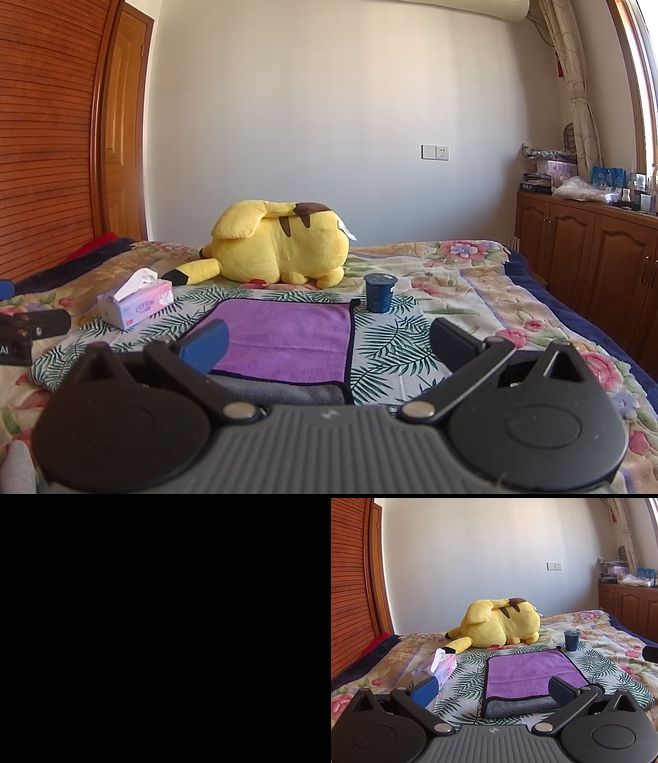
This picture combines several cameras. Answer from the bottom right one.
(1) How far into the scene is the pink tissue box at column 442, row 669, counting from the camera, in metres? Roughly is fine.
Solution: Around 0.47 metres.
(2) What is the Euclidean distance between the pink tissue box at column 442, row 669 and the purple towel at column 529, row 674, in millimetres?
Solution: Close to 254 millimetres.
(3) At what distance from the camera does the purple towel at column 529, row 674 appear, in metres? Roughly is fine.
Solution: 0.48 metres from the camera.
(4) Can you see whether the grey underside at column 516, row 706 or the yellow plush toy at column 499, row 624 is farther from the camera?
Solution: I'd go with the yellow plush toy.
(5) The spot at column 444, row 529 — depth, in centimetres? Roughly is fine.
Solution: The camera is 154 centimetres from the spot at column 444, row 529.
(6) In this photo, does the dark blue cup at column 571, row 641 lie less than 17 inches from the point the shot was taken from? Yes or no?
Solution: no
